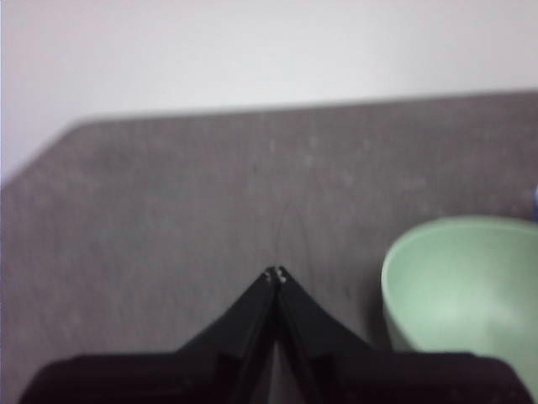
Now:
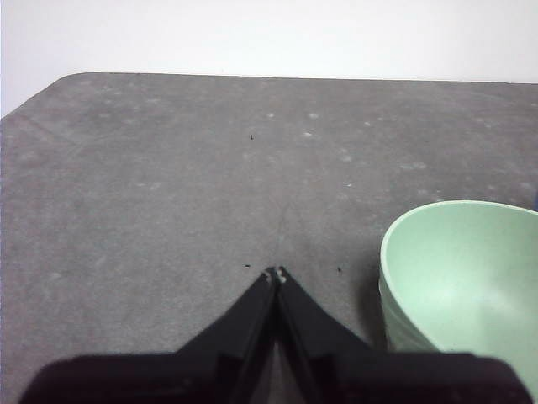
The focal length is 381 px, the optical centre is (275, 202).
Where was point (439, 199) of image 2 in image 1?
[440, 215]
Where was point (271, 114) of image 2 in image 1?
[273, 144]
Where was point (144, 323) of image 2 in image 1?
hidden
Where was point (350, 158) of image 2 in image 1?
[351, 181]
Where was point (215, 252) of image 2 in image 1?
[224, 284]
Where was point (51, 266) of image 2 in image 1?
[70, 310]
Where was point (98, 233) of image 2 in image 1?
[113, 274]
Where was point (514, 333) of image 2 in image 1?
[522, 345]
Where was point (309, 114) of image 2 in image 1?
[309, 141]
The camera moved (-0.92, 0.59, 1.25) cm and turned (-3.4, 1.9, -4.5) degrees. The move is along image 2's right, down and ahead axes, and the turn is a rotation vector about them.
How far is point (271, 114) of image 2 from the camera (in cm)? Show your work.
Match in image 1: (273, 144)
Lens distortion: small
Corrected for the turn = (273, 144) rotated by (3.4, -1.9, 4.5) degrees = (266, 120)
Parallax in y = 120 - 114 = 6 px, too small to triangulate
Estimated depth ≈ 58.8 cm
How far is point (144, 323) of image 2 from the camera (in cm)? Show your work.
Match in image 1: hidden, so can't triangulate
Estimated depth ≈ 25.8 cm
